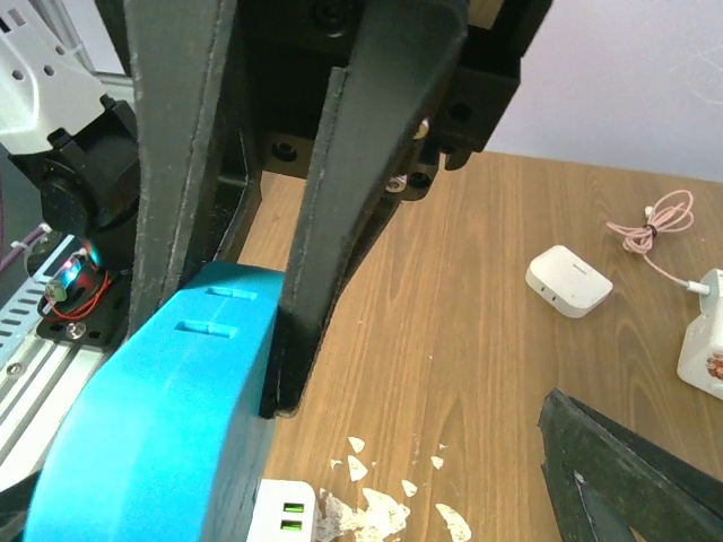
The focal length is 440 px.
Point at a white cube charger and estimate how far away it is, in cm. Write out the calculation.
Pixel: (560, 277)
Edge pixels: (535, 258), (596, 305)
Size in the image = √((596 − 535)² + (305 − 258)²) = 77 px
Actual size ≈ 6.6 cm
Depth = focal length × actual size ÷ size in the image = 440 × 6.6 ÷ 77 = 37.7 cm
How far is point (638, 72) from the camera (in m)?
0.491
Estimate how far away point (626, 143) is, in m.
0.556
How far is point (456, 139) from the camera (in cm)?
12.3
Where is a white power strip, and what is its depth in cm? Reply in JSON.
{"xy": [285, 510], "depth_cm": 26.3}
